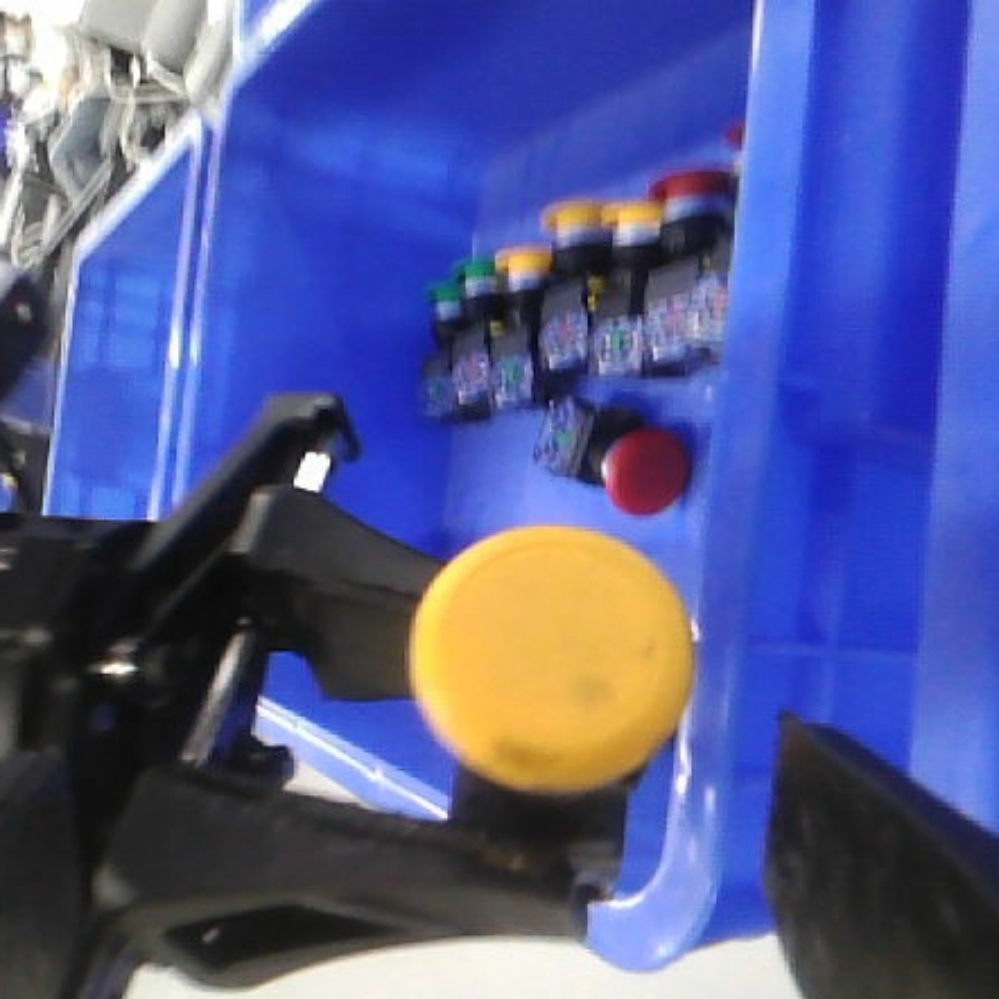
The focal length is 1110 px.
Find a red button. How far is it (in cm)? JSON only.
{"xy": [647, 464], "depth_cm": 46.5}
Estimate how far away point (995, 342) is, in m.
0.173
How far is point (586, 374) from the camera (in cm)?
52.5
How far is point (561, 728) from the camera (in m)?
0.150
